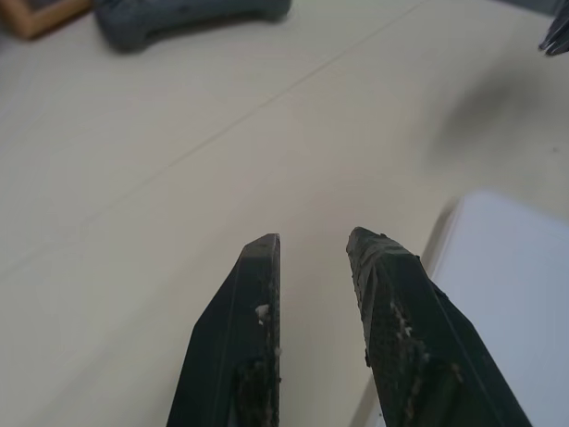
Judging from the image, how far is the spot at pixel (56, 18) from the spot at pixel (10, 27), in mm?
The distance is about 46 millimeters.
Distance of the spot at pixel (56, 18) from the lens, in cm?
I'd estimate 40.0 centimeters.
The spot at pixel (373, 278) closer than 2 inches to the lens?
no
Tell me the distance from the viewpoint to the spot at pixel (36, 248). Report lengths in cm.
The camera is 22.7 centimeters from the spot at pixel (36, 248).
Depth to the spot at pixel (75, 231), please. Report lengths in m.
I'd estimate 0.237 meters.
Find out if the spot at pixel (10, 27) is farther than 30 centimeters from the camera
yes
